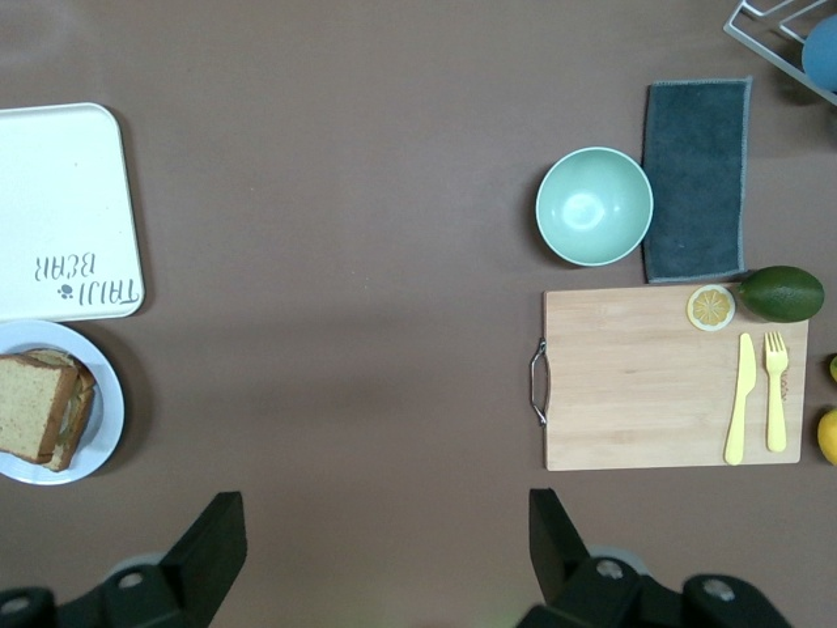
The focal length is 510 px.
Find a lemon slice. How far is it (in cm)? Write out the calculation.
Position in the image: (710, 308)
Edges: (687, 307), (734, 307)
Span in the image = 734 - 687 = 47 px
Physical span ≈ 5.8 cm
Distance from the camera = focal length · physical span / span in the image = 510 · 5.8 / 47 = 62.9 cm
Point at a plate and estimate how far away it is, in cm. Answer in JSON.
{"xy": [21, 336], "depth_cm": 64.0}
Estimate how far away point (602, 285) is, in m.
0.64
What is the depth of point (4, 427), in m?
0.60
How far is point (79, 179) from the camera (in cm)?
63.6
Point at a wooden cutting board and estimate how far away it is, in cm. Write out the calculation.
Position in the image: (641, 393)
Edges: (550, 378), (805, 375)
Span in the image = √((805 - 550)² + (378 - 375)²) = 255 px
Physical span ≈ 32.3 cm
Distance from the camera = focal length · physical span / span in the image = 510 · 32.3 / 255 = 64.6 cm
